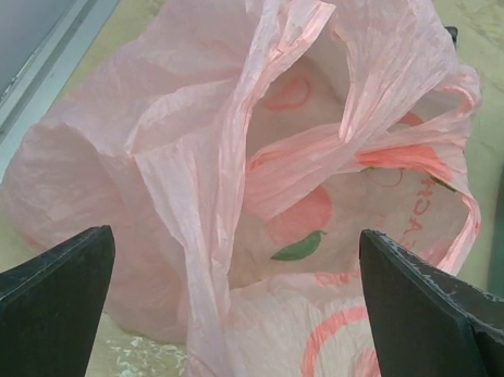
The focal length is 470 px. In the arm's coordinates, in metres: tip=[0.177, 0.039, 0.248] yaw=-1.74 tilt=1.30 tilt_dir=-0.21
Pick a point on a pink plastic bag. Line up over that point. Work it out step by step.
Pink plastic bag: at (209, 170)
Spot straight below the gripper: (200, 326)
Gap right in the image ≈ -0.008 m
Gap up in the image ≈ 0.040 m
Image right, in the arm's axes = (cos(yaw), sin(yaw)) = (cos(-1.74), sin(-1.74)) = (-0.168, -0.986)
Image up, in the arm's axes = (-sin(yaw), cos(yaw)) = (0.986, -0.168)
Move = gap right × image right + gap up × image up = -0.008 × (-0.168, -0.986) + 0.040 × (0.986, -0.168) = (0.041, 0.001) m
Goal = tip + move = (0.177, 0.039) + (0.041, 0.001) = (0.218, 0.040) m
Length of the move = √(0.041² + 0.001²) = 0.041 m
Lined up to begin with (within 0.02 m)? 0.041 ≥ 0.02, so no
